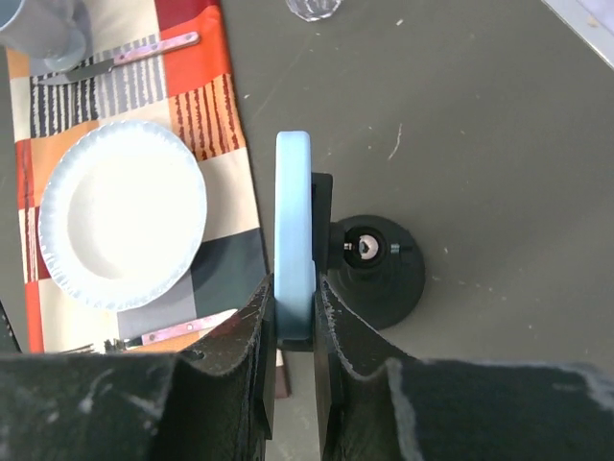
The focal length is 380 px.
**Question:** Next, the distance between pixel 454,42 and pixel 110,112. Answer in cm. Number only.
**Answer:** 40.9

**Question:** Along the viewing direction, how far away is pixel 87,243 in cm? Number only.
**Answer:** 42.5

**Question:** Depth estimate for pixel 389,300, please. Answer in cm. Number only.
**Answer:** 35.5

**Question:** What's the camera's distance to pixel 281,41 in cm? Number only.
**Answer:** 43.2

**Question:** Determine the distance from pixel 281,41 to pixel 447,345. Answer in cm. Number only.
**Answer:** 37.3

